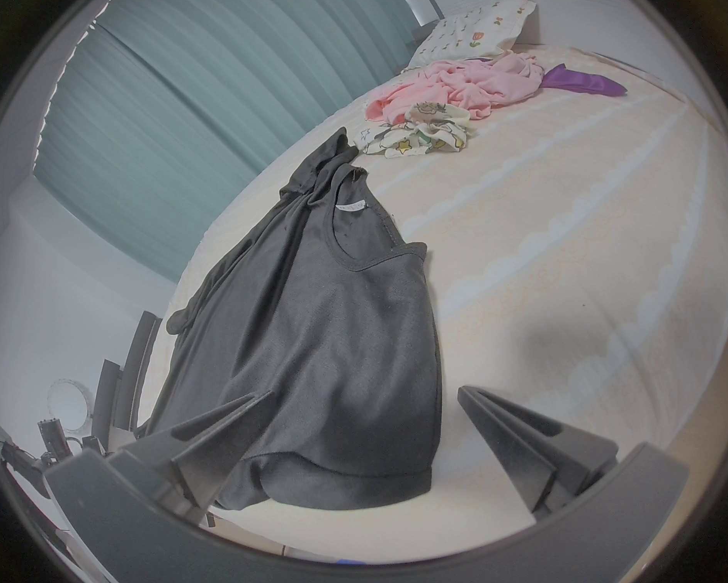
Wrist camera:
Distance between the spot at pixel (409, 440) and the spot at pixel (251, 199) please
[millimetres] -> 831mm
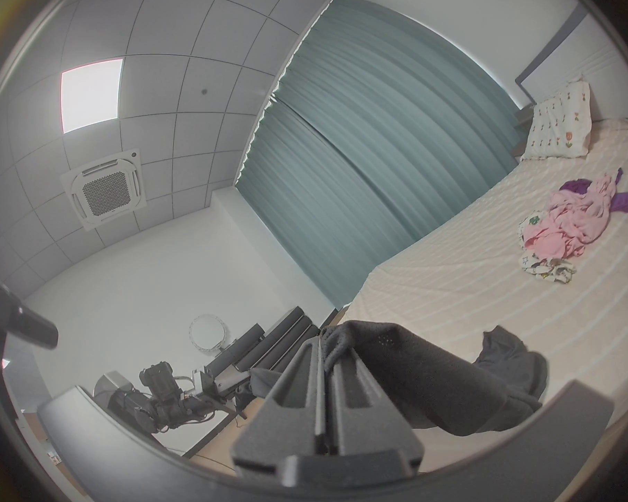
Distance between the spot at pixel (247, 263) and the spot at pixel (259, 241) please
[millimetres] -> 408mm
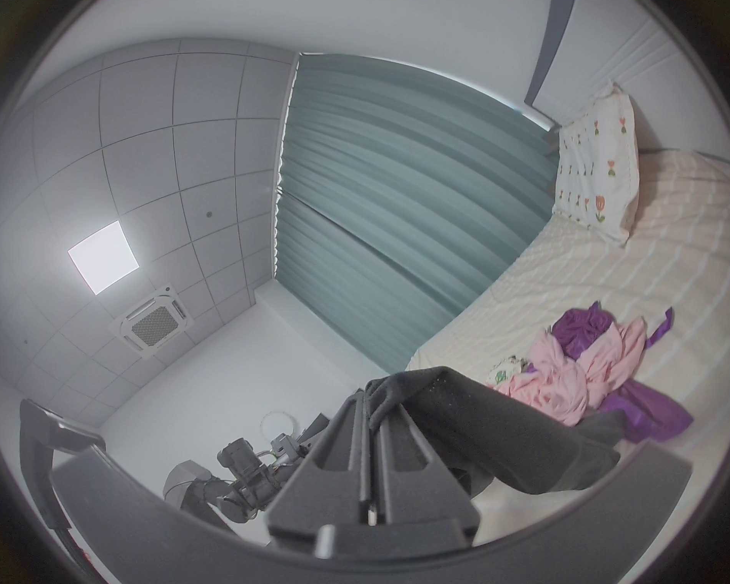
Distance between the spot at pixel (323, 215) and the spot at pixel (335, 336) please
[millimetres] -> 1894mm
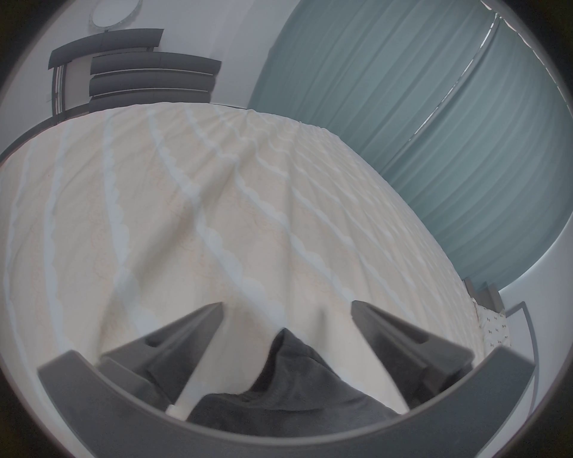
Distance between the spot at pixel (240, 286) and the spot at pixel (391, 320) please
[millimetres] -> 101mm
